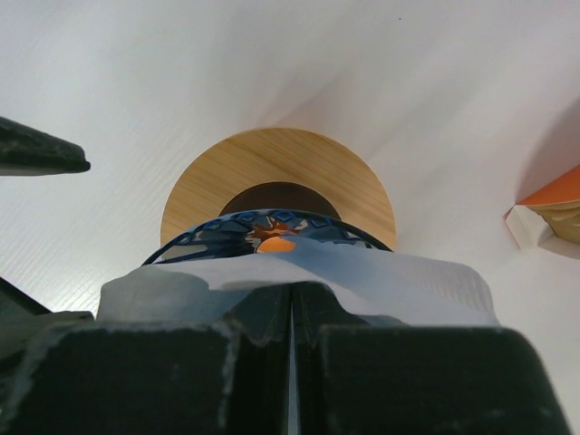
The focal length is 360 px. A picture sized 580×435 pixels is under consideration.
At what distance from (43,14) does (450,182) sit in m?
0.356

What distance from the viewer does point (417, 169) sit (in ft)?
1.030

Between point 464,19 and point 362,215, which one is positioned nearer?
point 362,215

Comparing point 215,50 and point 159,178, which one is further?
point 159,178

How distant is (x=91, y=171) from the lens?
0.301m

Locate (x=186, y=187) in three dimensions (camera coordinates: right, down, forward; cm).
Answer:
(-5.2, -1.6, 17.1)

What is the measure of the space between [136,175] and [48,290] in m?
0.147

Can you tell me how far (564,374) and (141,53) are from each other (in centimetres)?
53.6

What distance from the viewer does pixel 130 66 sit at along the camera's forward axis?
0.910 ft

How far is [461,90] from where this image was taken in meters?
0.294

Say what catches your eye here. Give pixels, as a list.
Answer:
- coffee filter [363,273]

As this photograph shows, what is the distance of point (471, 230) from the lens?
0.335 metres

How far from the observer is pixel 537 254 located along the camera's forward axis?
346 mm

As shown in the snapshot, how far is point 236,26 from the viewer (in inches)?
10.72

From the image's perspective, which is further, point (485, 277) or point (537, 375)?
point (485, 277)

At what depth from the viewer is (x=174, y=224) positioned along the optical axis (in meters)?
0.175

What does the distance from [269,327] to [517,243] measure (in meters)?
0.347

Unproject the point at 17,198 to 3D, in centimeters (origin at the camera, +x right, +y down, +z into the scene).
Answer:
(-24.1, -1.8, 30.5)
